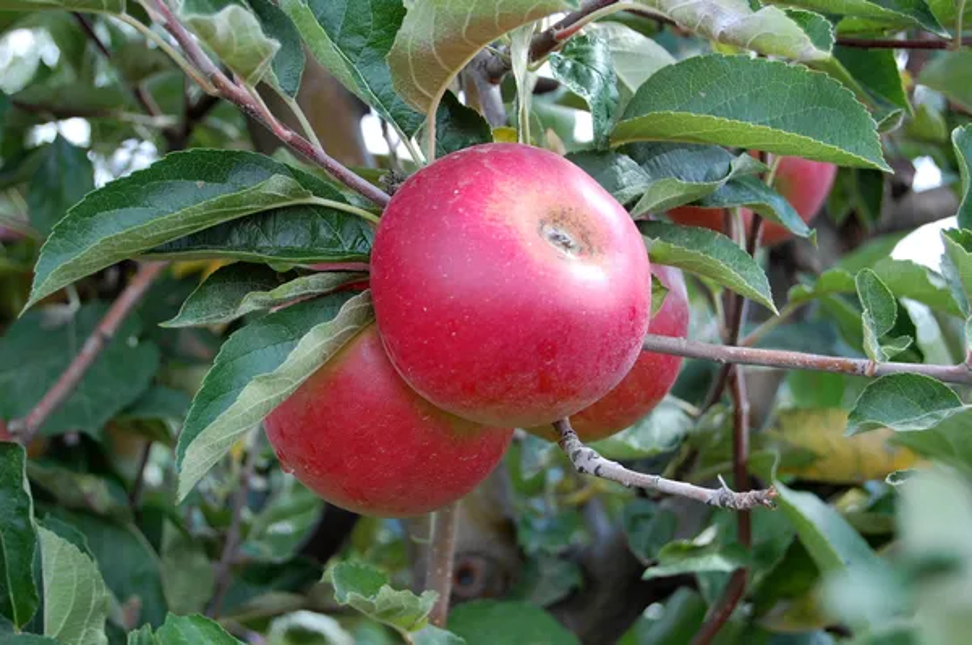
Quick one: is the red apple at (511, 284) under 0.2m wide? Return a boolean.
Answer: True
